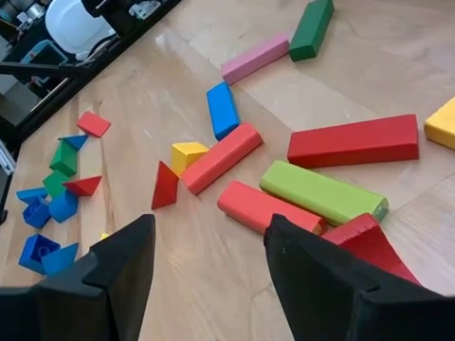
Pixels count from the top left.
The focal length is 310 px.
### Would the red bar block at (379,140) go between two walls 0.6 inches apart? Answer yes or no.
no

### 2.2 inches of clearance, enough for the green block at (331,198)? Answer yes or no.
yes

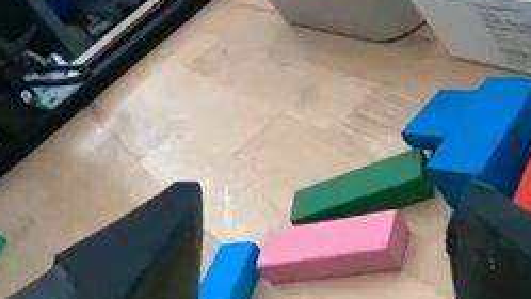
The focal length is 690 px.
### 0.5 inches of clearance, enough for the pink bar? Answer yes or no.
no

